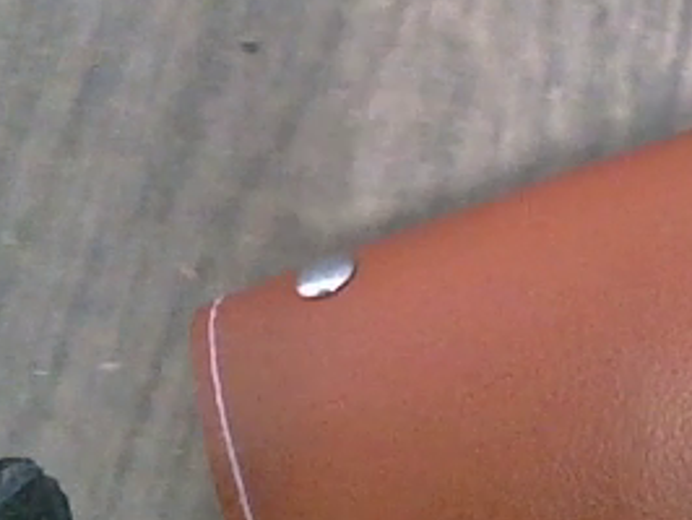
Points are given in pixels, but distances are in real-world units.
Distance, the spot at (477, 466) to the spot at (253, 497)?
Looks like 0.022 metres.
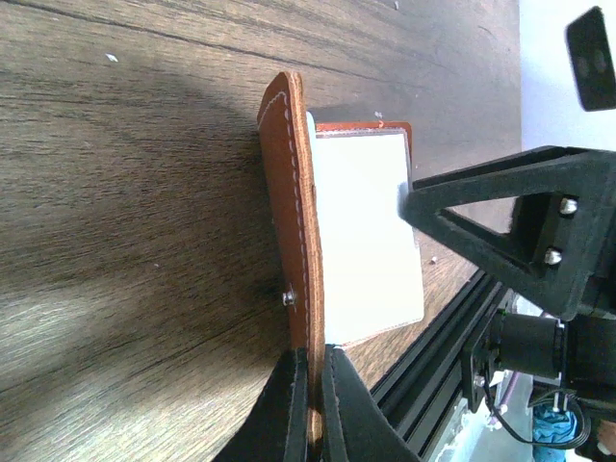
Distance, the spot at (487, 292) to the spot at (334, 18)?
Looks like 0.347 metres.
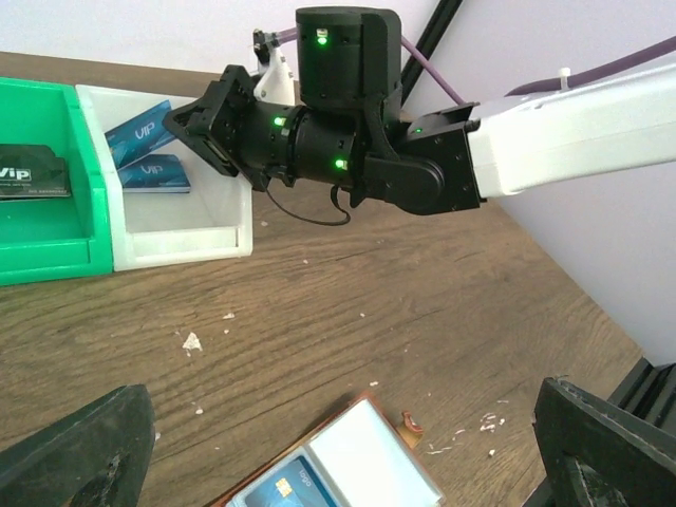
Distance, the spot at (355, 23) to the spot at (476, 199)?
Looks like 0.135 metres.
